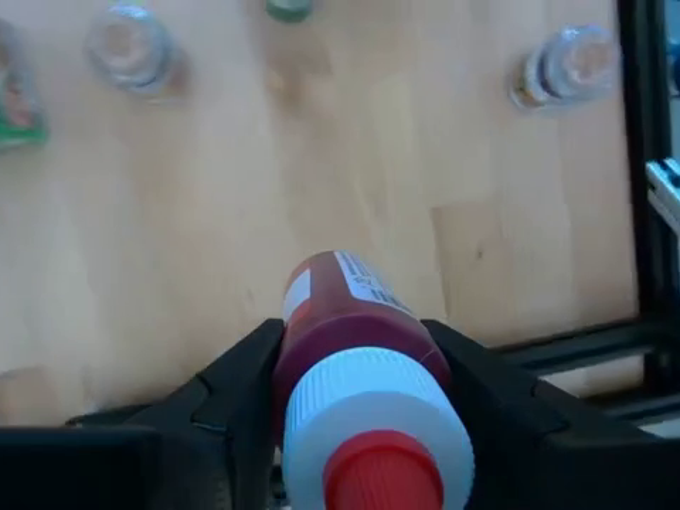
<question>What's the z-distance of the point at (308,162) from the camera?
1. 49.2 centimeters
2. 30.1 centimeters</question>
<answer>2</answer>
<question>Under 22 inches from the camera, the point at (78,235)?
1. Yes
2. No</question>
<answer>1</answer>
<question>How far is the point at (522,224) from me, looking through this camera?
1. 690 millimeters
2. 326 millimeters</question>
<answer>2</answer>
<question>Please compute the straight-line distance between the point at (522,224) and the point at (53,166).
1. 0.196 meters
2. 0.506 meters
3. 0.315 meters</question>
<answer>3</answer>
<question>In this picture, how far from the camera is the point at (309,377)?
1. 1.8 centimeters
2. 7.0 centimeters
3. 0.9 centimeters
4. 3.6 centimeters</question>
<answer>2</answer>
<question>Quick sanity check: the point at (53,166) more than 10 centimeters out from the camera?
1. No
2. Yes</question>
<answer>2</answer>
